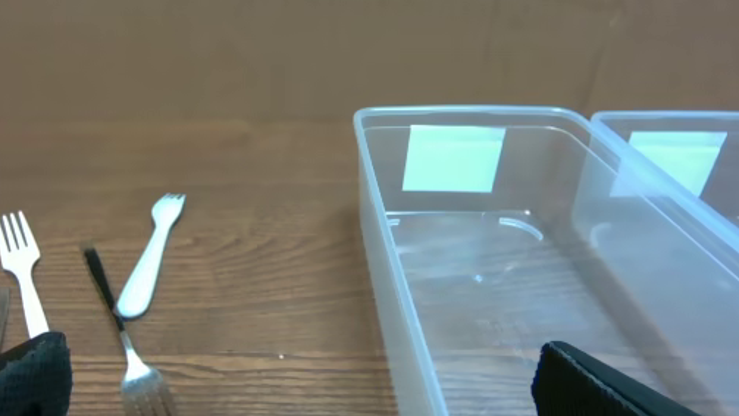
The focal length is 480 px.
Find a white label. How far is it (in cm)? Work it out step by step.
Pixel: (454, 156)
Edges: (406, 158), (500, 158)
Span in the image = 500 - 406 = 94 px
Physical span ≈ 8.2 cm
Distance = focal length · physical span / span in the image = 480 · 8.2 / 94 = 41.9 cm
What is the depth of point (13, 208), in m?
0.437
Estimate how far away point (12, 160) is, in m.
0.514
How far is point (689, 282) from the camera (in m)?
0.281
